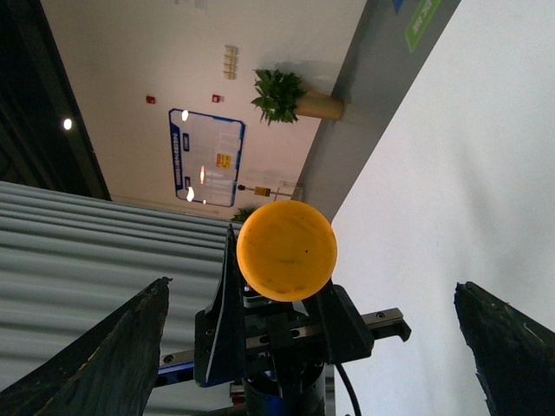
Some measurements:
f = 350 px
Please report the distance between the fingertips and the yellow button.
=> 3.1 cm.
